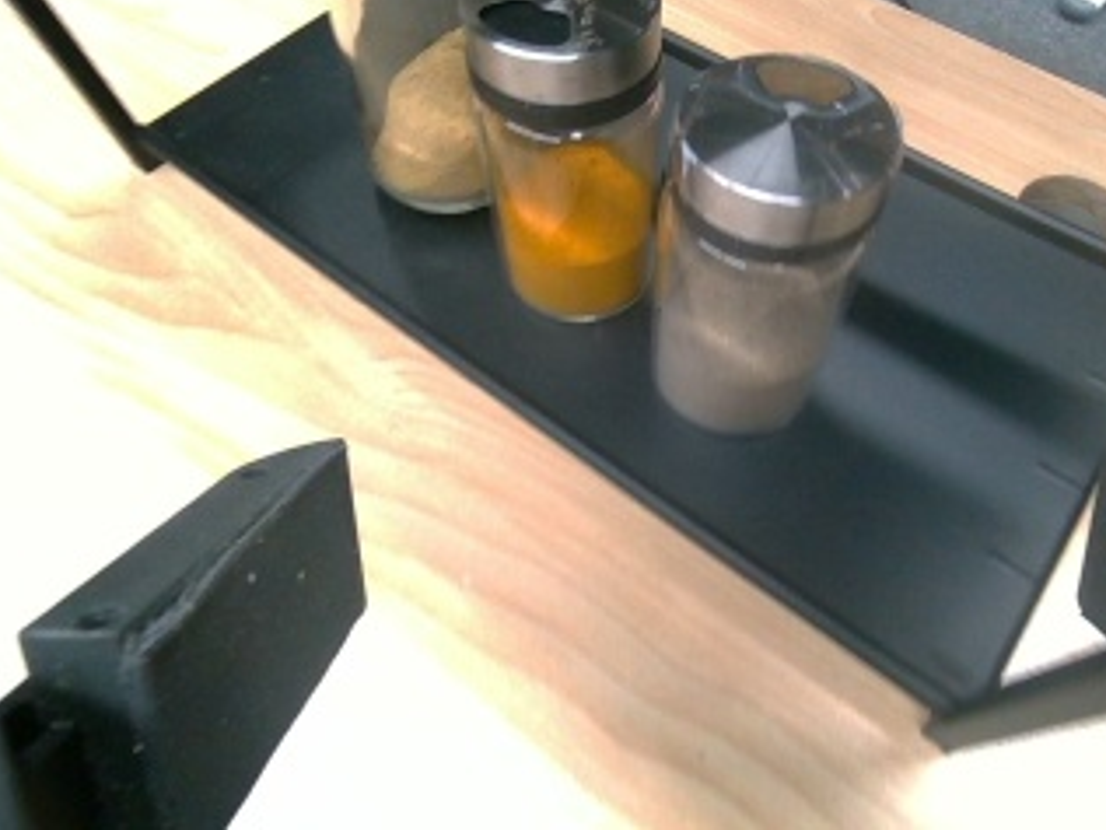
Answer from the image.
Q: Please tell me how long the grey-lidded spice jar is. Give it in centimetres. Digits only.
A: 12.1
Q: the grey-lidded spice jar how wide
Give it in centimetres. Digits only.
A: 5.7
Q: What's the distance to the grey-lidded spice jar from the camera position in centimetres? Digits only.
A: 20.5
